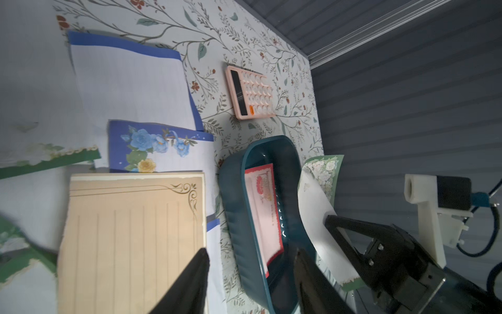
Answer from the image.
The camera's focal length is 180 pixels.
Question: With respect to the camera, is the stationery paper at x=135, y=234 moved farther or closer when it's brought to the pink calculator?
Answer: Farther

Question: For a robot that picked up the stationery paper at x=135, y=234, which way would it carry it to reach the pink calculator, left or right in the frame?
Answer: Right

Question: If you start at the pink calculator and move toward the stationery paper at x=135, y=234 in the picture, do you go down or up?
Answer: Down

